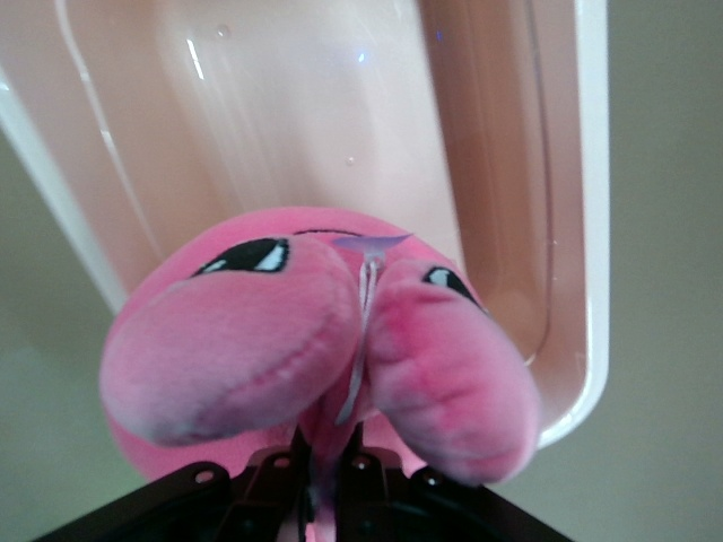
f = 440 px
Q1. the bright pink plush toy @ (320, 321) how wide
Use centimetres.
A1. Looks like 9.7 centimetres.

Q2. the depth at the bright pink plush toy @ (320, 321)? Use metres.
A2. The camera is 0.109 metres from the bright pink plush toy @ (320, 321).

